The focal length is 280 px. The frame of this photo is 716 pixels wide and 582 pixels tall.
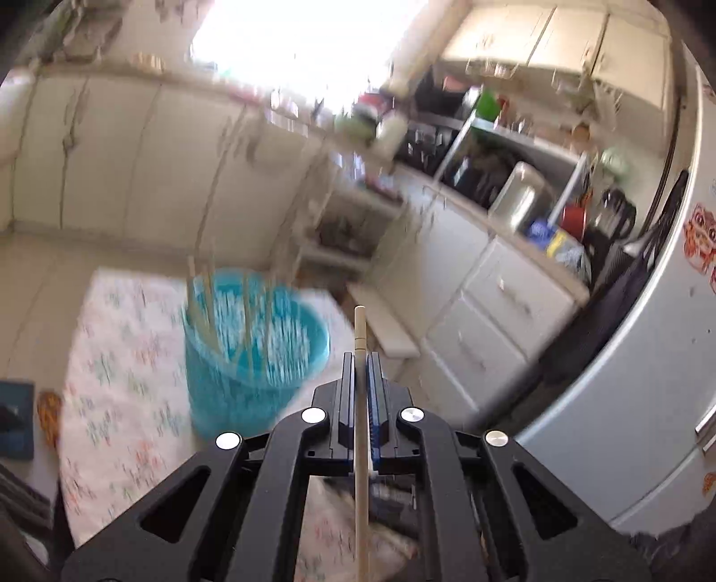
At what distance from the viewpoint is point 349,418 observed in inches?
3.13

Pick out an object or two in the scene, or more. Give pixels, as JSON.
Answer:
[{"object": "wooden chopstick", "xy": [361, 403]}]

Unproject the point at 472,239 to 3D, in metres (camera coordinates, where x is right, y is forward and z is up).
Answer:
(0.397, 0.876, 0.175)

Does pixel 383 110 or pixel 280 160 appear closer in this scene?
pixel 280 160

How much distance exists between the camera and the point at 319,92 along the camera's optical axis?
50.30 inches

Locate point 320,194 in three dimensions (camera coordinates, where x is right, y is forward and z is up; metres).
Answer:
(-0.139, 1.004, 0.366)

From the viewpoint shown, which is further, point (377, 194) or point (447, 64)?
point (447, 64)

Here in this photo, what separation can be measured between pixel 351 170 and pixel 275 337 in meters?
0.83

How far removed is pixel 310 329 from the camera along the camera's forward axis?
10.37 inches

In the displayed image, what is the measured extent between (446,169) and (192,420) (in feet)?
4.52

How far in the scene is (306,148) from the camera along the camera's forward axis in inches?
40.17

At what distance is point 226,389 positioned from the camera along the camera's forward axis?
185 millimetres

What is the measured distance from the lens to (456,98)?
1.24 m

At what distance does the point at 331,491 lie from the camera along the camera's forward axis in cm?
24.8

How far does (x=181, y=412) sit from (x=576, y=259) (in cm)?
92.4

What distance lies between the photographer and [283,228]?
1.21 m

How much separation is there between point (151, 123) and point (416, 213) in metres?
1.14

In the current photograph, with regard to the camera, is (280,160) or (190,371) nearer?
(190,371)
